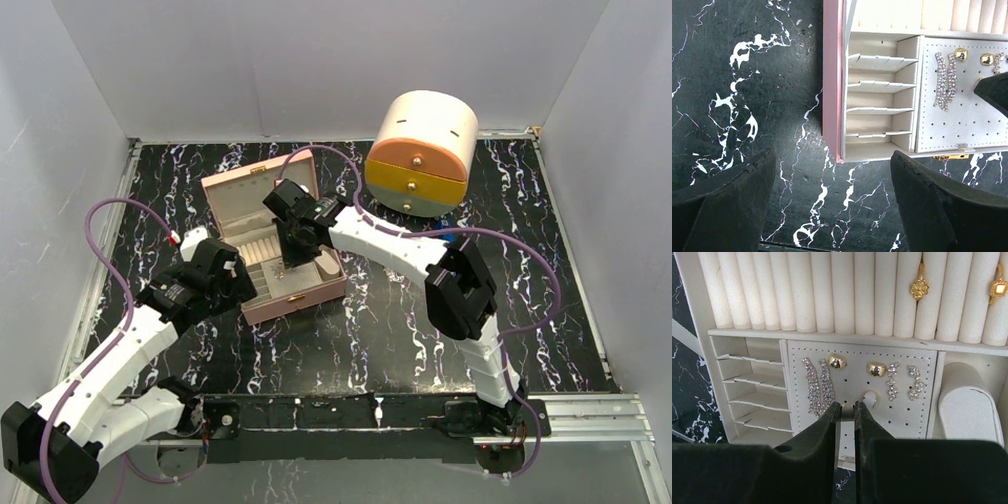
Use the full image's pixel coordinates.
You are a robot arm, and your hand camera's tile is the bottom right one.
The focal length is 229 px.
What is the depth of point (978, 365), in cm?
16.4
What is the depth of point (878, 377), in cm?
15.3
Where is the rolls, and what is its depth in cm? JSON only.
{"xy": [846, 288], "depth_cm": 14.3}
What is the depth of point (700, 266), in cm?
15.7
